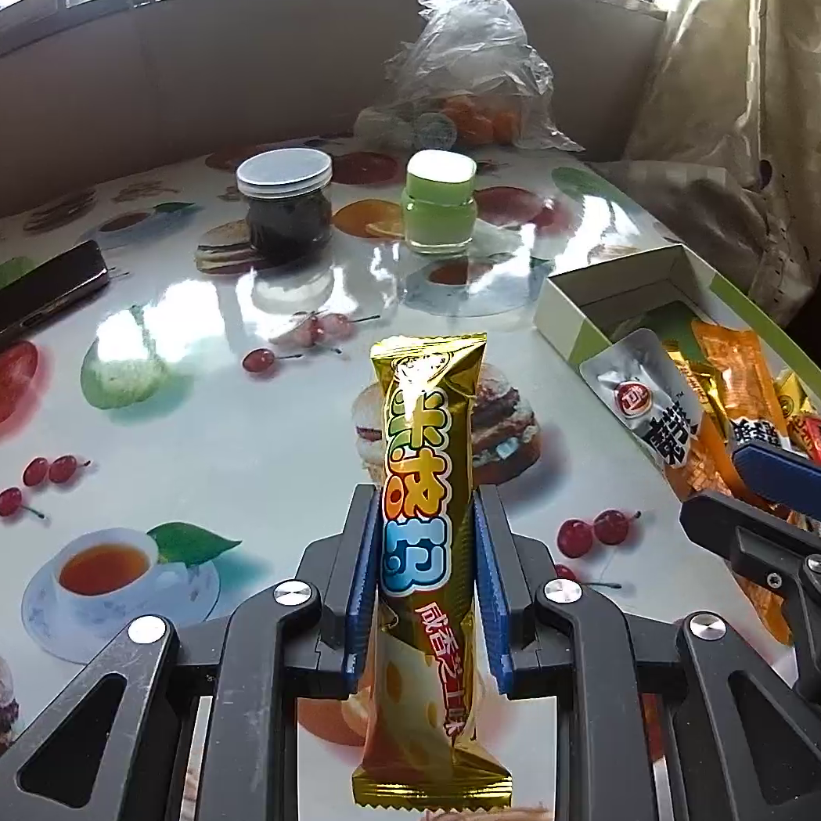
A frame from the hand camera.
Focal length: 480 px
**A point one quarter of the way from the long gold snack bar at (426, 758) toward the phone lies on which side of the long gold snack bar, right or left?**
Left

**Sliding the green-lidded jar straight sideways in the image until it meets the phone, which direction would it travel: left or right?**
Left

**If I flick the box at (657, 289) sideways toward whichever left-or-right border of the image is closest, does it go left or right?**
Right

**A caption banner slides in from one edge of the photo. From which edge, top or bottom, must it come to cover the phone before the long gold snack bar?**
Top

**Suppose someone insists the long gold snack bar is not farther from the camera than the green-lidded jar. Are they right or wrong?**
Right

